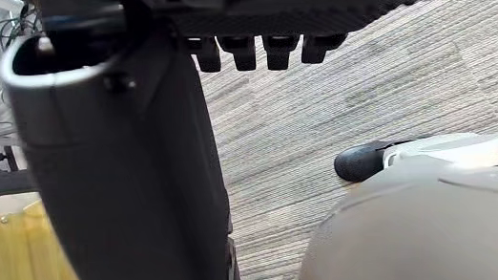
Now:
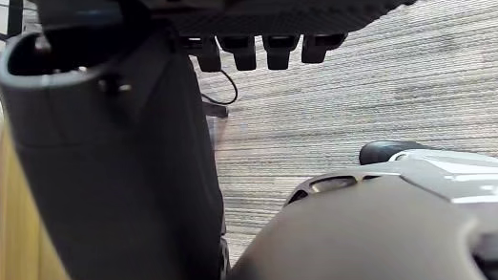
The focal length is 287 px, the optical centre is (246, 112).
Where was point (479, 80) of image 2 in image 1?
[412, 70]
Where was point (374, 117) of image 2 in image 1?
[336, 128]
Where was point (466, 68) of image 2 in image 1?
[397, 63]
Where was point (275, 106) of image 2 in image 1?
[246, 145]
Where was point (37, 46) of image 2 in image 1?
on the gripper
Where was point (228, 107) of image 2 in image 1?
hidden
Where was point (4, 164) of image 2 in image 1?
out of view
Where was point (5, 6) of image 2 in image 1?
out of view
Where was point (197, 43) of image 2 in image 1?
on the gripper
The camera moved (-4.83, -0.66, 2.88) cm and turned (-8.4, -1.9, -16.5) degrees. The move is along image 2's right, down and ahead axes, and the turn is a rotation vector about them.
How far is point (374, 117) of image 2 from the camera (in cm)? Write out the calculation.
Same point in image 1: (336, 128)
Lens distortion: small
Without the rotation = (336, 128) rotated by (8.4, 1.9, 16.5) degrees = (344, 113)
Parallax in x = 344 - 374 = -30 px
Pixels from centre = 344 - 246 = 98 px
Depth = (focal length · move right - pixels from centre · move ahead) / parallax = (287 · (-4.83) - 98 · 2.88) / (-30) = (-1386.21 - 282.24) / (-30) = -1668.45 / (-30) = 55.6 cm
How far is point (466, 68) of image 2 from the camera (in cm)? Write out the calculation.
Same point in image 1: (397, 63)
Lens distortion: small
Without the rotation = (397, 63) rotated by (8.4, 1.9, 16.5) degrees = (428, 67)
Parallax in x = 428 - 466 = -38 px
Pixels from centre = 428 - 246 = 182 px
Depth = (focal length · move right - pixels from centre · move ahead) / parallax = (287 · (-4.83) - 182 · 2.88) / (-38) = (-1386.21 - 524.16) / (-38) = -1910.37 / (-38) = 50.3 cm
